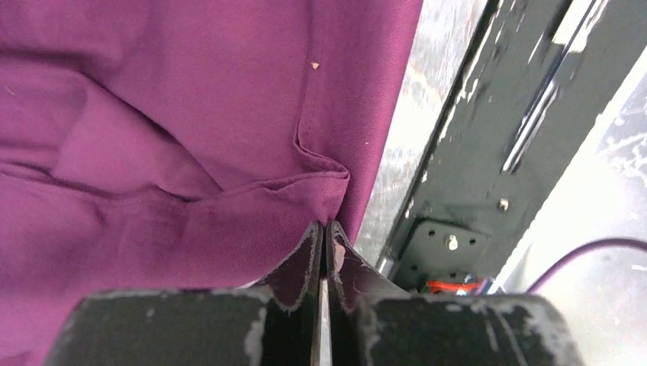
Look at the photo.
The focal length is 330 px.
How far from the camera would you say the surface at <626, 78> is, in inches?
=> Roughly 9.4 in.
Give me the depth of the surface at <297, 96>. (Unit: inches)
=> Roughly 8.9 in.
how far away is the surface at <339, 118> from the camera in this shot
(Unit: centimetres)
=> Roughly 20.4 cm.
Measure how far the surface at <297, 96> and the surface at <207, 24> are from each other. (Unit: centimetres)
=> Roughly 7.0 cm.
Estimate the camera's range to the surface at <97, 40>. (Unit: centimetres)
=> Roughly 21.0 cm.
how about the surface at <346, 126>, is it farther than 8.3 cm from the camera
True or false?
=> True.
